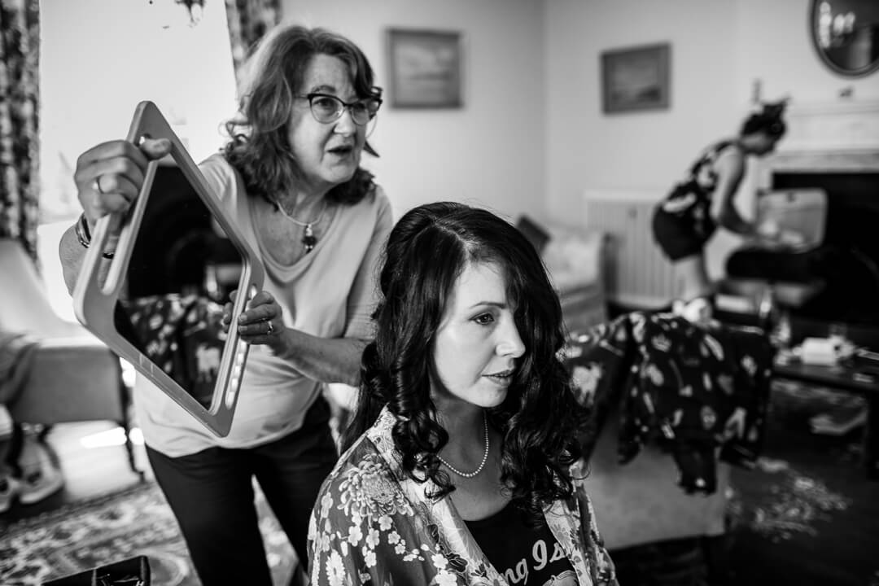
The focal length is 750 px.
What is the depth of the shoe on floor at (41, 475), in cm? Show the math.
Endpoints: (35, 441), (35, 503)
Real size ~ 25.4 cm
Size in pixels = 503 - 441 = 62 px
Distance = focal length * real size / size in pixels = 750 * 25.4 / 62 = 307.3 cm
